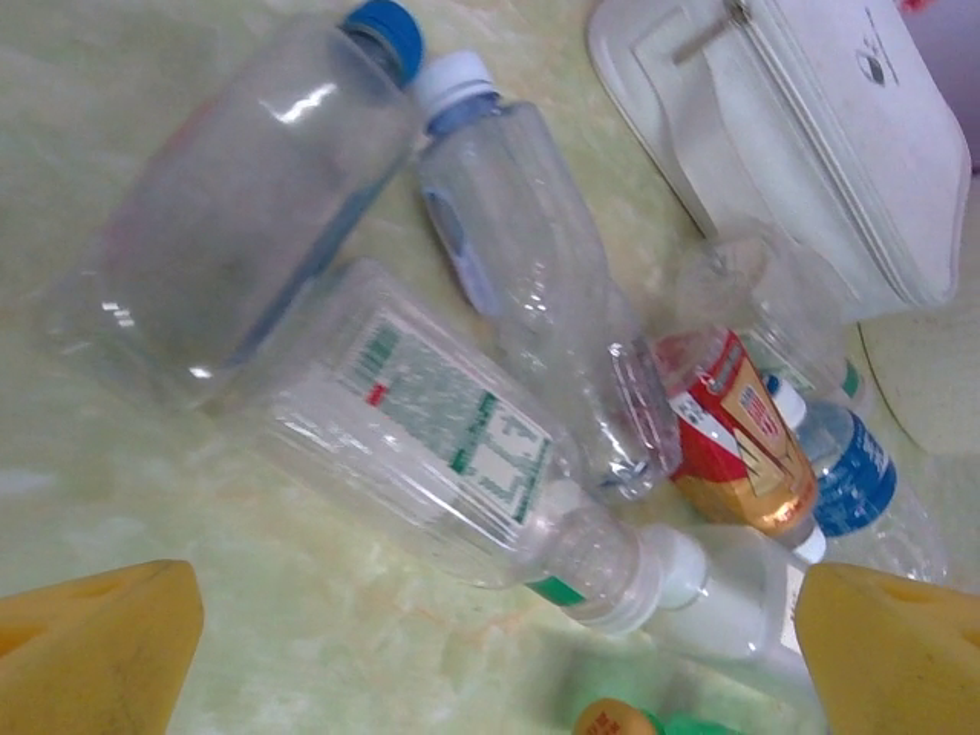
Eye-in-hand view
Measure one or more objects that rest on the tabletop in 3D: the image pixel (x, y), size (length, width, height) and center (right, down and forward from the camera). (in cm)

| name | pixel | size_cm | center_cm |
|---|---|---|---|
| water bottle blue label | [472, 276] | [5.4, 0.3, 2.6] | [-1.5, -4.3, 23.9] |

